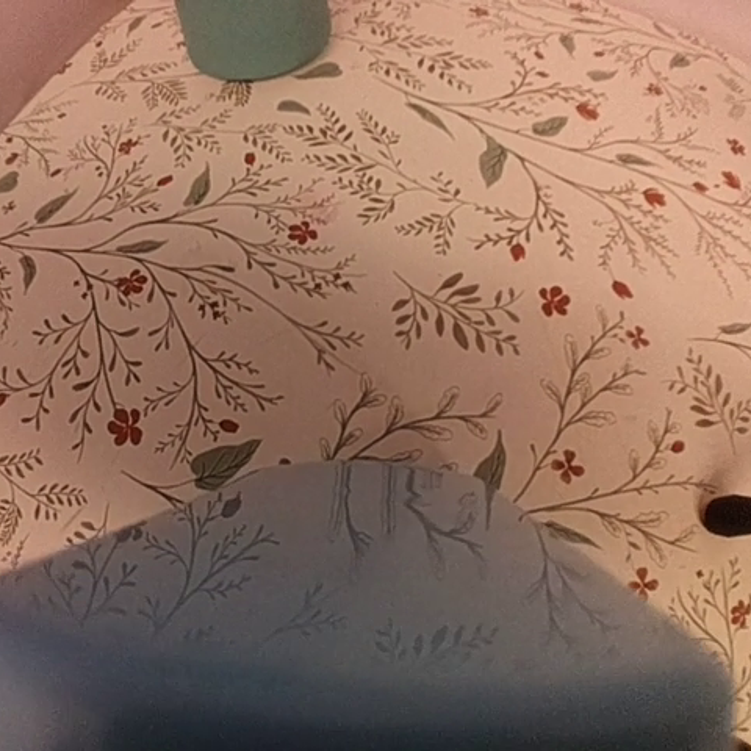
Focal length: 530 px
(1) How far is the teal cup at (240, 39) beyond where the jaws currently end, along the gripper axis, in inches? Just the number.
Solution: 10.7
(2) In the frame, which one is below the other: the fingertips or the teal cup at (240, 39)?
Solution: the fingertips
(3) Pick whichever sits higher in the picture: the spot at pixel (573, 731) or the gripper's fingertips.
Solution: the gripper's fingertips
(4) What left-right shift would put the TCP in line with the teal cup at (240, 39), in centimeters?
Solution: left 6.4
